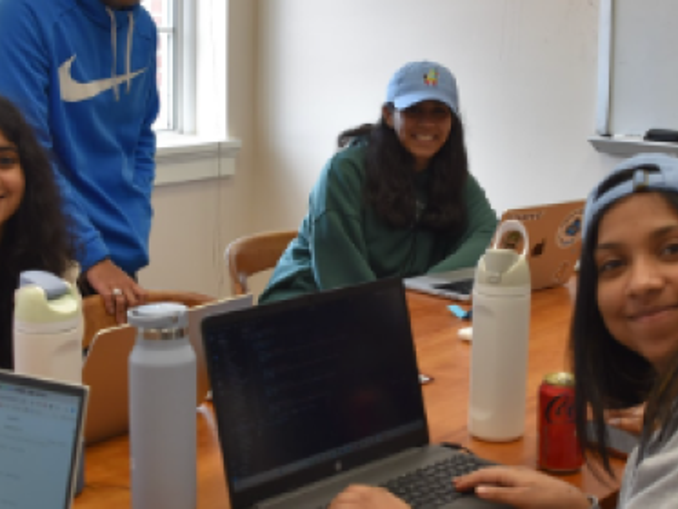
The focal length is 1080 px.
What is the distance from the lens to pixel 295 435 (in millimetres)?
1358

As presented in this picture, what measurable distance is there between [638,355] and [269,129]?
11.3 ft

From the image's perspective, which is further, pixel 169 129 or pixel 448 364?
pixel 169 129

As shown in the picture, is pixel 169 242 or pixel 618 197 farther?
pixel 169 242

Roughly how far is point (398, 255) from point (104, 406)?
53.4 inches

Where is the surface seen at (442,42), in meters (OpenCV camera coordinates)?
(0.39, -0.79, 4.05)

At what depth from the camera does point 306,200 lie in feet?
15.1

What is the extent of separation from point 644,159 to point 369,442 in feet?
1.70

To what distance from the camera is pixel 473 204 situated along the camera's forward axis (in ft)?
9.49

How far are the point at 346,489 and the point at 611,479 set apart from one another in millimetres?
404

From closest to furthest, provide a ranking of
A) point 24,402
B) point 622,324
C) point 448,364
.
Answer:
point 24,402 < point 622,324 < point 448,364

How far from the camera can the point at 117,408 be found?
1589 millimetres

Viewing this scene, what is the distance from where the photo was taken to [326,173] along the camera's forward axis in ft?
9.01

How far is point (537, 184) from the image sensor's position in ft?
12.7

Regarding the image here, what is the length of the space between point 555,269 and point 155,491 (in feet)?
5.26

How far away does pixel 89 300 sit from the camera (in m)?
2.15

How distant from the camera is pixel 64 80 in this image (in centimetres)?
264

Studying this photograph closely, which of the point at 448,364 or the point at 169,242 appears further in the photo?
the point at 169,242

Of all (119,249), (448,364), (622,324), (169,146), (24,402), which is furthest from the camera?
(169,146)

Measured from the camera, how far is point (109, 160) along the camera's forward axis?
2809mm

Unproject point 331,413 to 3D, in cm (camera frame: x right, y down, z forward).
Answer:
(-1, 21, 140)

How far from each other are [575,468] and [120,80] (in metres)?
1.73

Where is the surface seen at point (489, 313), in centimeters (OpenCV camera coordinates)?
(23, 9, 161)
